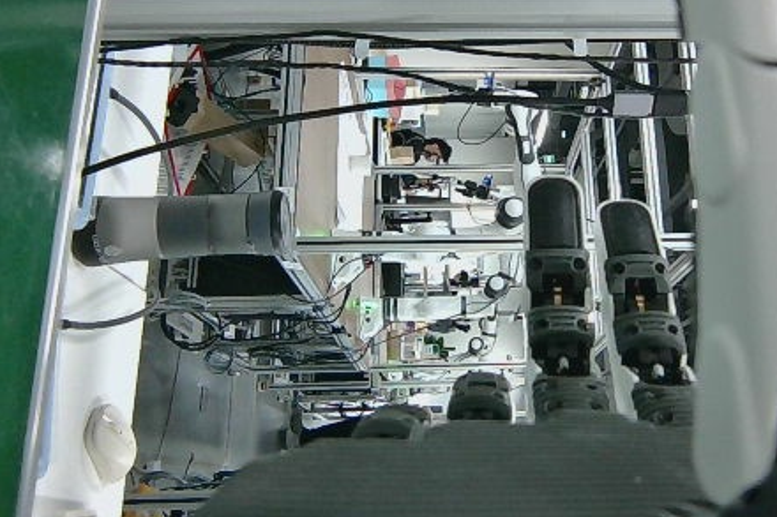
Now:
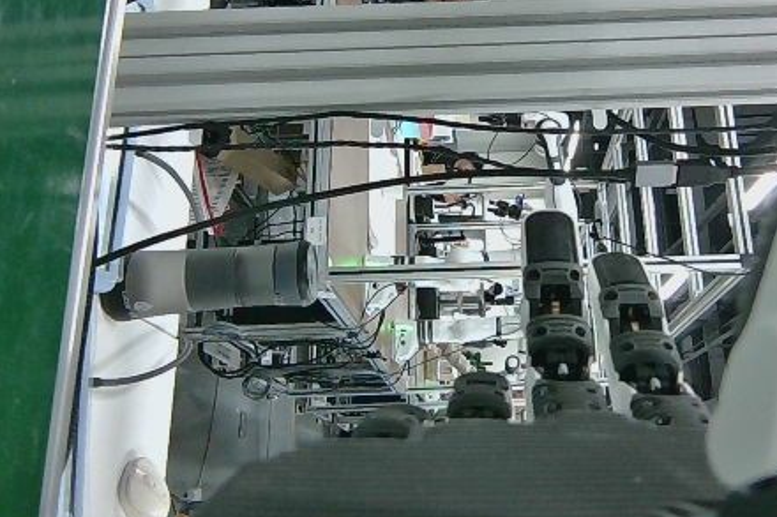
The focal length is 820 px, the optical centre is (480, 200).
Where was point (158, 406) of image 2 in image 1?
[125, 356]
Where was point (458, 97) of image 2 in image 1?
[442, 20]
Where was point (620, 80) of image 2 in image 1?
[600, 7]
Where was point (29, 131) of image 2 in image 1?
out of view
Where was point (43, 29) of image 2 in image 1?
out of view
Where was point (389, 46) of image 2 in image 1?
out of view
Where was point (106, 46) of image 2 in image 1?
out of view
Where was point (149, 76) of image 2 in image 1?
out of view
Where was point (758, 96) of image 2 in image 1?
hidden
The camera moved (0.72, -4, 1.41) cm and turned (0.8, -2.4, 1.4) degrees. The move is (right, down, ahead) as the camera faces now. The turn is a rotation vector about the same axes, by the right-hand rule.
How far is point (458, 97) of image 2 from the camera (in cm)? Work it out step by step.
Same point in image 1: (442, 20)
Lens distortion: small
With the camera's turn undone = (442, 20) rotated by (-0.8, 2.4, -1.4) degrees = (472, 33)
Shift in y = 33 - 97 = -64 px
Pixels from centre = 33 - 200 = -167 px
Depth = (focal length * move down - pixels from centre * move ahead) / shift = (820 * (-4) - (-167) * 1.41) / (-64) = (-3280 - (-235.47)) / (-64) = -3044.53 / (-64) = 47.6 cm
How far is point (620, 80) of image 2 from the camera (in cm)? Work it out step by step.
Same point in image 1: (600, 7)
Lens distortion: small
With the camera's turn undone = (600, 7) rotated by (-0.8, 2.4, -1.4) degrees = (630, 14)
Shift in y = 14 - 80 = -66 px
Pixels from centre = 14 - 200 = -186 px
Depth = (focal length * move down - pixels from centre * move ahead) / shift = (820 * (-4) - (-186) * 1.41) / (-66) = (-3280 - (-262.26)) / (-66) = -3017.74 / (-66) = 45.7 cm
